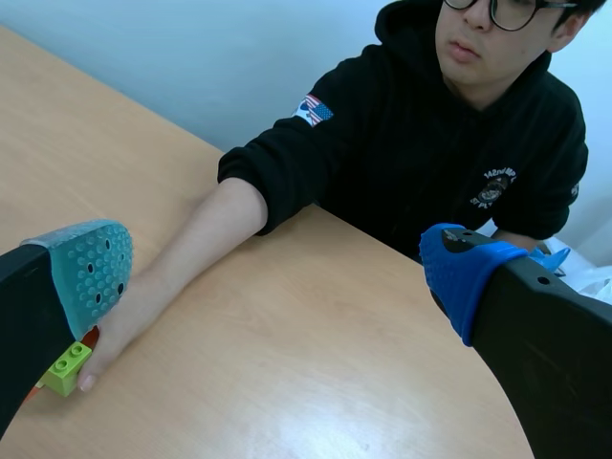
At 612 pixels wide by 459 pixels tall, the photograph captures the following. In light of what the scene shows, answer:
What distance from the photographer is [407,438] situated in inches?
17.26

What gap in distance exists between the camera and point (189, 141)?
711 millimetres

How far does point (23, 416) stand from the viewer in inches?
12.97

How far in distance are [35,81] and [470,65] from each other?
74.8cm

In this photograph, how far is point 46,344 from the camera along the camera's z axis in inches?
3.31

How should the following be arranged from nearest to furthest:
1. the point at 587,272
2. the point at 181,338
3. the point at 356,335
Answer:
the point at 181,338 < the point at 356,335 < the point at 587,272

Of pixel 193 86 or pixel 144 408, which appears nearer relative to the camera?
pixel 144 408

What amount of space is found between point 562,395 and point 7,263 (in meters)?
0.114

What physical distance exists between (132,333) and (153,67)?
85.8 centimetres

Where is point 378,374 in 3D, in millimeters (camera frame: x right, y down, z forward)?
(86, 192, 488)

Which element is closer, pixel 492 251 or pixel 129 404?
pixel 492 251

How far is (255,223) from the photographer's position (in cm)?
52.6

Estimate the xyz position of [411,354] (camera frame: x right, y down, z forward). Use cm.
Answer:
(14.1, 18.0, 53.0)

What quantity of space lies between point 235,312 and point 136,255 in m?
0.151

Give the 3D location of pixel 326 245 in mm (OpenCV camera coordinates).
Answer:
(24, 30, 635)

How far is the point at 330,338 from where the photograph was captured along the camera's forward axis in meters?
0.502

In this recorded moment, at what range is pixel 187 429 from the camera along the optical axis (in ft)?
1.201

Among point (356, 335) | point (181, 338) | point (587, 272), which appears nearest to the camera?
point (181, 338)

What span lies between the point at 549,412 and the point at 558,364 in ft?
0.036

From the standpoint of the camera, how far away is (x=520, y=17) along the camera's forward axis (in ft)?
1.327

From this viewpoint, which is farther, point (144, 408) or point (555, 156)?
point (555, 156)

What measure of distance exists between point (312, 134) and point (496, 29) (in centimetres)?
27.3

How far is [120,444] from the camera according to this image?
0.339 metres
